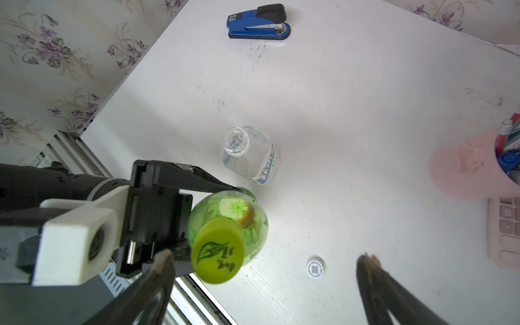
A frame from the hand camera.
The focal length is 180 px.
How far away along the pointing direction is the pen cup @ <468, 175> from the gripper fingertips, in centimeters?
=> 18.4 cm.
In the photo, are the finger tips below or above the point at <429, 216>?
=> Below.
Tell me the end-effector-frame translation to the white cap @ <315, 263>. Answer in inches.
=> Right by 3.8 in, down by 8.6 in, forward by 6.3 in.
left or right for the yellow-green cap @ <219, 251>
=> Left.
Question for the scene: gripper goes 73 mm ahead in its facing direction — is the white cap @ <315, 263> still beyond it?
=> Yes.
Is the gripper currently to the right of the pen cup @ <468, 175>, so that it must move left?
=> No.
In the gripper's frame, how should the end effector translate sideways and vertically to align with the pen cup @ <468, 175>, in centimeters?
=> Right by 31.9 cm, down by 5.6 cm.
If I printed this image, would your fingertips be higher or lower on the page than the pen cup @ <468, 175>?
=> Lower.
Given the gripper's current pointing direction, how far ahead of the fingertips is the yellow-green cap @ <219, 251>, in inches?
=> 0.3 in.
